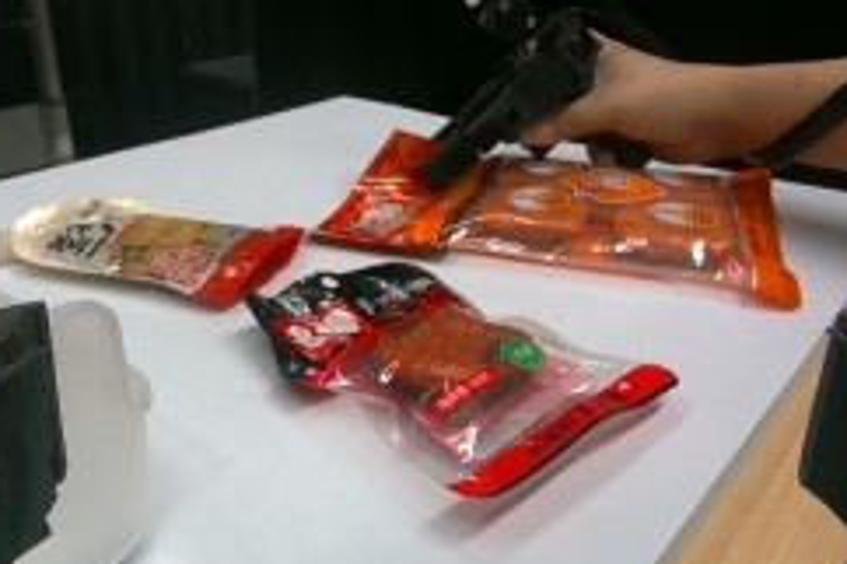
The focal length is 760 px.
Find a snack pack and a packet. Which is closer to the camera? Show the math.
Snack pack: pixel (663, 222), depth ~ 41.5 cm
Packet: pixel (491, 390), depth ~ 27.3 cm
Comparison: 27.3 < 41.5
Closer: packet
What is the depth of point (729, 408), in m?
0.29
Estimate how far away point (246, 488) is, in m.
0.25
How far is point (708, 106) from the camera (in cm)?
44.6
